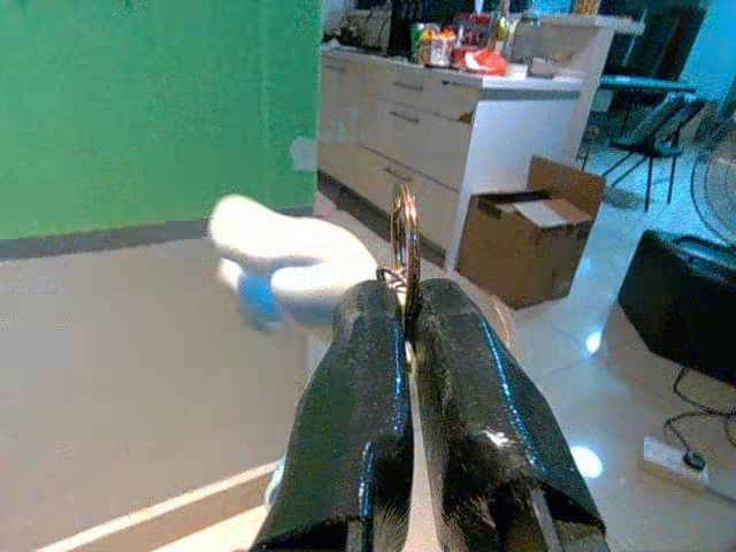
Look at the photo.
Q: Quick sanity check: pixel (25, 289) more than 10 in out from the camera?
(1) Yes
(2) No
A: (1)
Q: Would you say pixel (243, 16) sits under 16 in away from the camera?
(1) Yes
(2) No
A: (2)
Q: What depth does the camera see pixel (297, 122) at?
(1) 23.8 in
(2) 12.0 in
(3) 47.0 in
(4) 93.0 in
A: (1)
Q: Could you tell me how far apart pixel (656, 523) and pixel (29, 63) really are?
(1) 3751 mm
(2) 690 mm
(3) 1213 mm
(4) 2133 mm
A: (3)
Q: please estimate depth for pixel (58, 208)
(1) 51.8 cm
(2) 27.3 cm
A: (1)
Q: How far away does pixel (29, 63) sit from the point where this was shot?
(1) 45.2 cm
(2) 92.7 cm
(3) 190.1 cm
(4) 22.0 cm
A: (1)
